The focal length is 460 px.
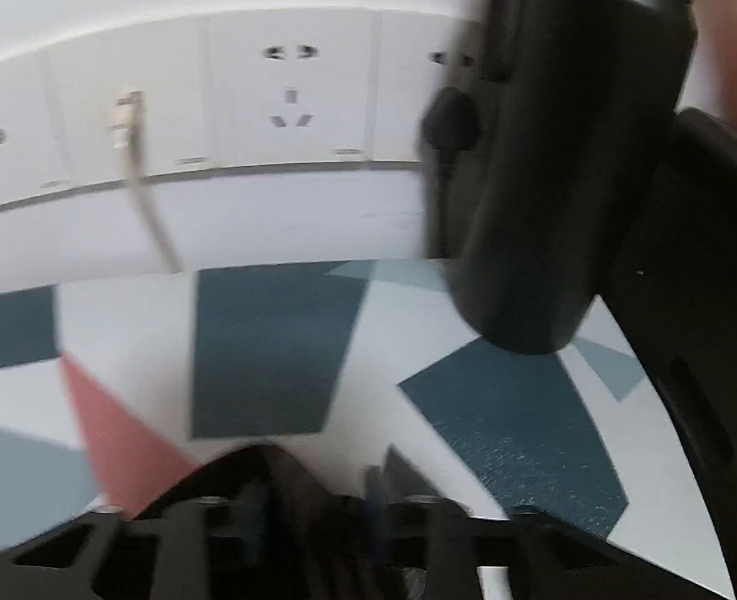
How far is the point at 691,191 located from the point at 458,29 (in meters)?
0.16

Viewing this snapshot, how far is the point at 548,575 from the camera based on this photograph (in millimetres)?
61

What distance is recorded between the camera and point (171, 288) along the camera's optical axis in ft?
0.87

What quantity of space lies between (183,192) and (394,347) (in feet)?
0.49

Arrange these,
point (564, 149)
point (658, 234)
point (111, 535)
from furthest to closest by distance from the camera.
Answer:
point (658, 234) > point (564, 149) > point (111, 535)

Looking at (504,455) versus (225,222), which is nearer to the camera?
(504,455)

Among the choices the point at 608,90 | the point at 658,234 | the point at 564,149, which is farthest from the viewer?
the point at 658,234

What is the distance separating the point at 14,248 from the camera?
0.25 m

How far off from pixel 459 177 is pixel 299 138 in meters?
0.09

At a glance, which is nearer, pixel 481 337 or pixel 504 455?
pixel 504 455

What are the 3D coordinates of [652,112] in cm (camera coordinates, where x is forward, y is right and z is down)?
(16.2, 12.2, -8.3)

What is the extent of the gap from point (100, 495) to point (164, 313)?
0.11 m

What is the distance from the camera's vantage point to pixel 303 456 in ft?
0.63

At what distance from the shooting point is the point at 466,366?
9.47 inches

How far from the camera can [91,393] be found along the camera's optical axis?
0.671 ft

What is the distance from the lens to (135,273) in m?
0.28

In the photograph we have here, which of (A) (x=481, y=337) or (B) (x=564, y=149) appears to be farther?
(A) (x=481, y=337)

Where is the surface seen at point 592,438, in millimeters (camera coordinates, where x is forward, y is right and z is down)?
(215, 117, 66)

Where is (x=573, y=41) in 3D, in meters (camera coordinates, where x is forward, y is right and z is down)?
(0.152, 0.082, -0.104)

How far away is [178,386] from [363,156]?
16.1cm

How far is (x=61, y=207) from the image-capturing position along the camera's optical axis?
9.46 inches

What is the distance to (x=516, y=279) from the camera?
0.23 m

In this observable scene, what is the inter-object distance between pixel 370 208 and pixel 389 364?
0.10 meters
